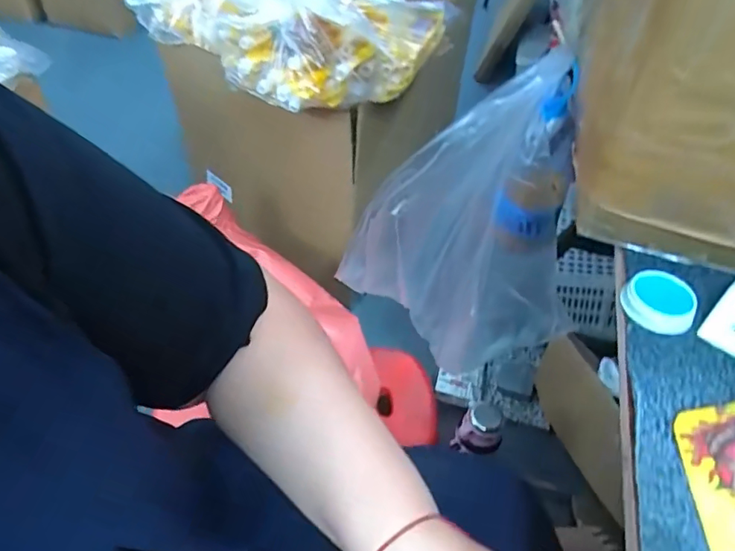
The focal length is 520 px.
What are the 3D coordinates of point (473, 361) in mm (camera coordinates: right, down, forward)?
(185, 149, 885)

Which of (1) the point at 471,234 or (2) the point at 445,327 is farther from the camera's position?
(2) the point at 445,327

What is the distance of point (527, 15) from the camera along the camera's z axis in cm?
196.7

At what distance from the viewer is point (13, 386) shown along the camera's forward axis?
203mm

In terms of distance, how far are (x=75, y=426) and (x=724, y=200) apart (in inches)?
19.90

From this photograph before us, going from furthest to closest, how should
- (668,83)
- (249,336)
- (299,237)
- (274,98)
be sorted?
(299,237) → (274,98) → (668,83) → (249,336)

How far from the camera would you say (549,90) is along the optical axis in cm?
60.0

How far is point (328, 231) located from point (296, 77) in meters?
0.478

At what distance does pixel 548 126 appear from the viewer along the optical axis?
634mm

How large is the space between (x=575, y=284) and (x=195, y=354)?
0.994m

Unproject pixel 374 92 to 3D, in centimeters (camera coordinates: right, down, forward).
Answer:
(1.3, -33.1, 93.3)

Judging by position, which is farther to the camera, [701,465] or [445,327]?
[445,327]

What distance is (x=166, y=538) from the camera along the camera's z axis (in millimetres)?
277

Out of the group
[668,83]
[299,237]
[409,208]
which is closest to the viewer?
[668,83]

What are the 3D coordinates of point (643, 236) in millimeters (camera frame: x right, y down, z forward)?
(275, -39, 497)

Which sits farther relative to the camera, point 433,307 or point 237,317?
point 433,307

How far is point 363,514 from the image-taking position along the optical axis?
0.857 ft

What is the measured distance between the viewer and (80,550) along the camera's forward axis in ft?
0.729

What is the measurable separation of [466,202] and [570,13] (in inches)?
11.36

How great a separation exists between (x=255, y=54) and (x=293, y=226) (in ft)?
1.624

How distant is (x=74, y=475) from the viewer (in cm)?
22.3

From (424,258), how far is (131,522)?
694mm

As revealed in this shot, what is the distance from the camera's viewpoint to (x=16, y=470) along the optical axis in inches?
7.97
